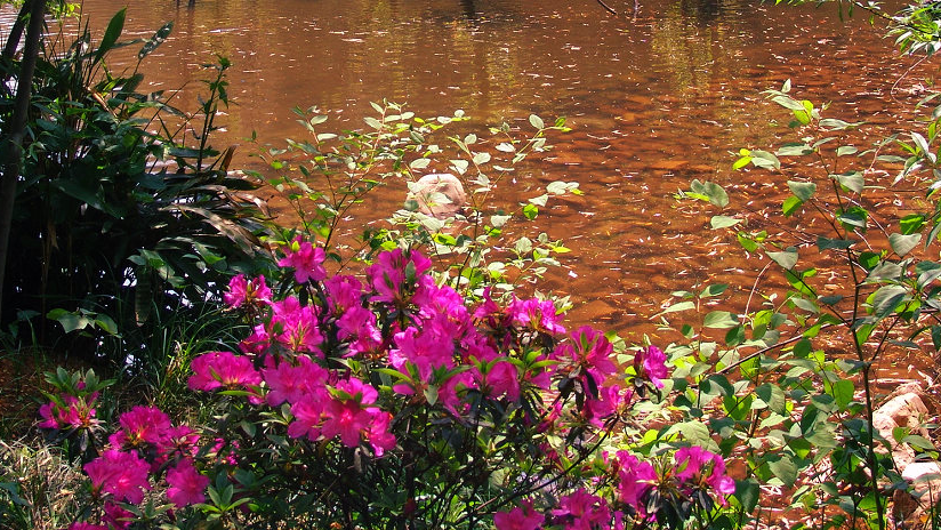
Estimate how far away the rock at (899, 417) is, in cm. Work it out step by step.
Edges: (881, 405), (914, 461)
Real size ≈ 24.8 cm
Size in the image = √((914 − 881)² + (461 − 405)²) = 65 px
Focal length ≈ 940 px
Distance from the camera = focal length × real size / size in the image = 940 × 24.8 / 65 = 358.6 cm
